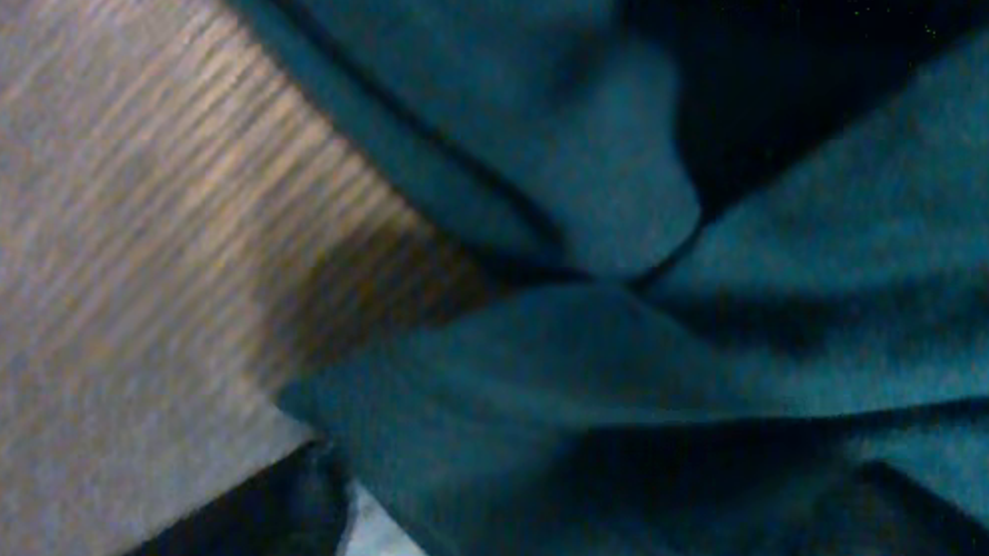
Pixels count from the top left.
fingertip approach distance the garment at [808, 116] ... 0.6 centimeters.
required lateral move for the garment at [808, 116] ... Right.
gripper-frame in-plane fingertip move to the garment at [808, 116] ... Right: 2.8 centimeters and up: 5.2 centimeters.
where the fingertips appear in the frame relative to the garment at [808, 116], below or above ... Below.
